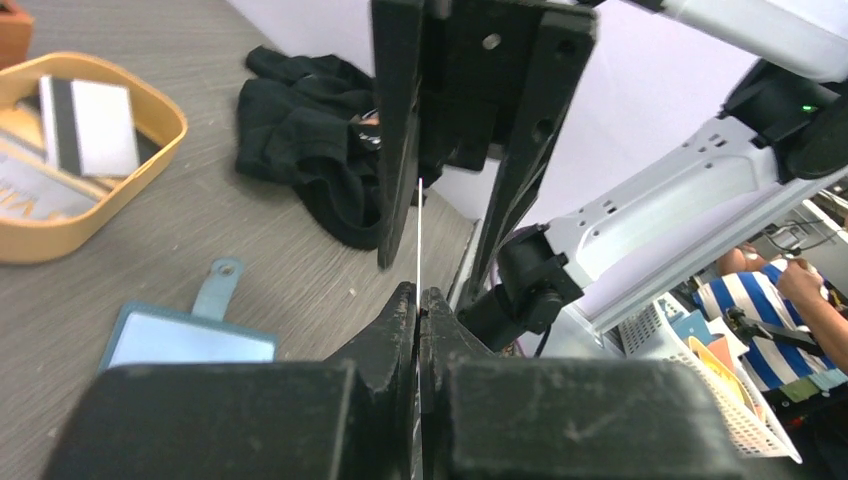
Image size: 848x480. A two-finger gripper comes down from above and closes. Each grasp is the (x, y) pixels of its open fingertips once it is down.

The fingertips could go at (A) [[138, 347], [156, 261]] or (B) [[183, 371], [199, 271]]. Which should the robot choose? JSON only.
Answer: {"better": "B", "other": "finger_hits_object"}

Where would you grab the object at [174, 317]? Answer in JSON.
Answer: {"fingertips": [[194, 272], [207, 367]]}

